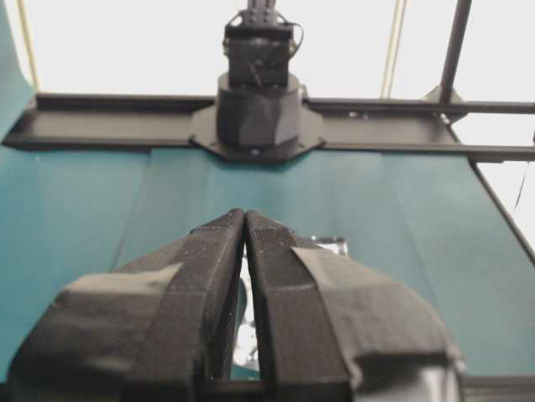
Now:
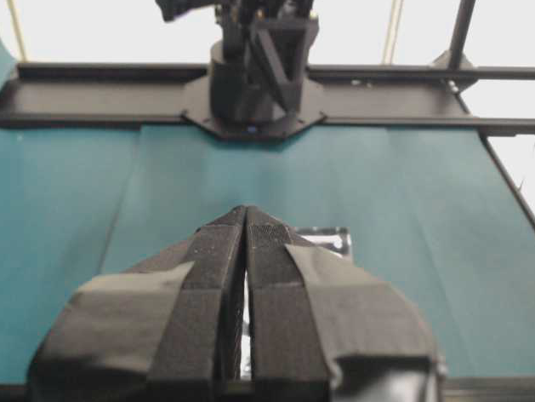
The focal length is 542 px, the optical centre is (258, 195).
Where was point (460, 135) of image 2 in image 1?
[451, 160]
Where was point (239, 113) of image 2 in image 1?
[243, 137]
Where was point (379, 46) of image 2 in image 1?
[377, 86]
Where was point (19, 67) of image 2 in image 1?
[37, 98]
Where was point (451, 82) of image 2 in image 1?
[442, 115]
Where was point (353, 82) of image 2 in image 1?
[350, 113]
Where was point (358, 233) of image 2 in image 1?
[354, 244]
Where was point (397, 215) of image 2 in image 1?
[391, 228]
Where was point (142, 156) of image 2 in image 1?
[152, 175]
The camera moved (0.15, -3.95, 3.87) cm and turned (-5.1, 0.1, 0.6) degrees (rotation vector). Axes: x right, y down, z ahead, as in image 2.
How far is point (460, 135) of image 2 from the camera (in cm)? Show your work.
Same point in image 1: (451, 160)
Lens distortion: small
With the camera's turn undone = (451, 160) rotated by (5.1, -0.1, -0.6) degrees = (451, 109)
Shift in y = 109 - 135 = -26 px
Pixels from centre = 109 - 195 = -86 px
Depth = (focal length × move down - pixels from centre × move ahead) / shift = (542 × (-3.95) - (-86) × 3.87) / (-26) = (-2140.9 - (-332.82)) / (-26) = -1808.08 / (-26) = 69.5 cm
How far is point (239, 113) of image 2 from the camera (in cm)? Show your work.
Same point in image 1: (243, 137)
Lens distortion: small
With the camera's turn undone = (243, 137) rotated by (5.1, -0.1, -0.6) degrees = (241, 88)
Shift in y = 88 - 113 = -25 px
Pixels from centre = 88 - 195 = -107 px
Depth = (focal length × move down - pixels from centre × move ahead) / shift = (542 × (-3.95) - (-107) × 3.87) / (-25) = (-2140.9 - (-414.09)) / (-25) = -1726.81 / (-25) = 69.1 cm
